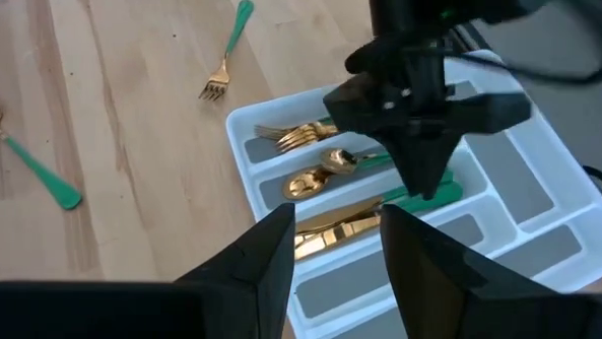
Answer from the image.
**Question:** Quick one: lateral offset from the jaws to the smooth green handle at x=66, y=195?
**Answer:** That's 0.264 meters left.

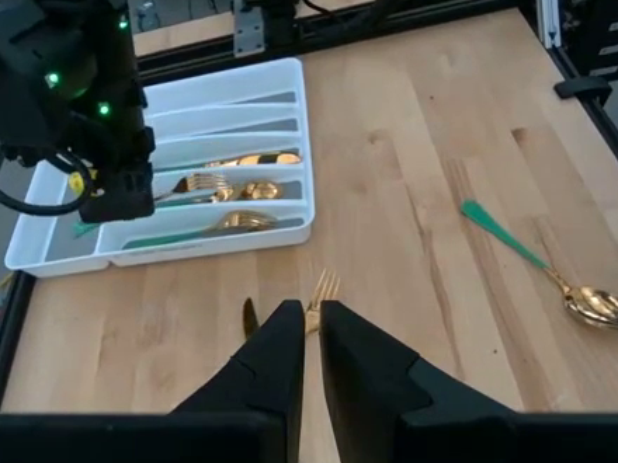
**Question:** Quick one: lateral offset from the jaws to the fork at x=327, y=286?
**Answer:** That's 0.048 meters right.

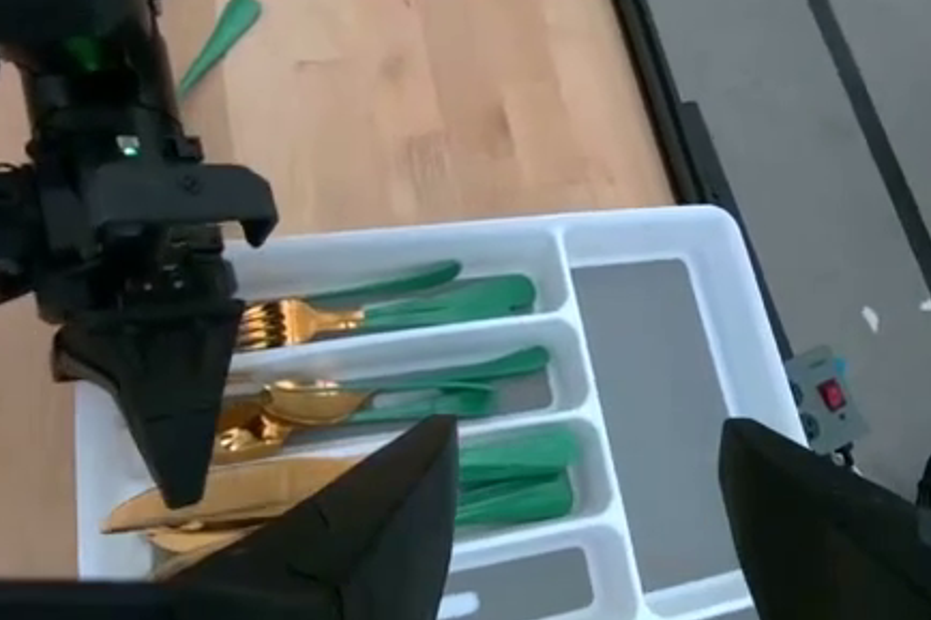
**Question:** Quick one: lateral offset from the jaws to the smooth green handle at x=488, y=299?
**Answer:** That's 0.036 meters left.

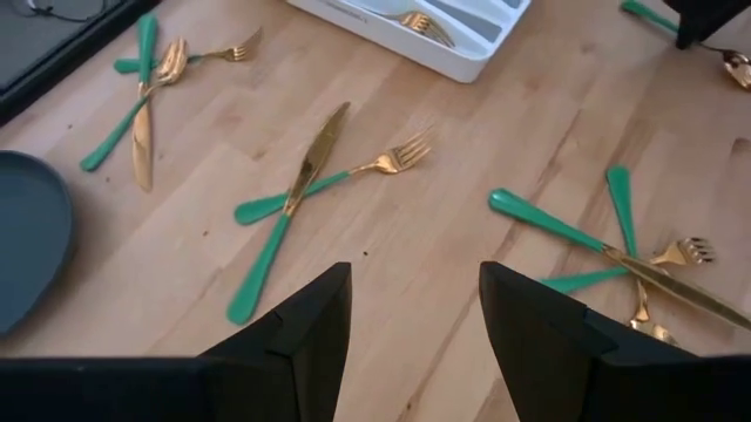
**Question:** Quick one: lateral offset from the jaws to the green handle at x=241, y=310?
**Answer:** That's 0.123 meters left.

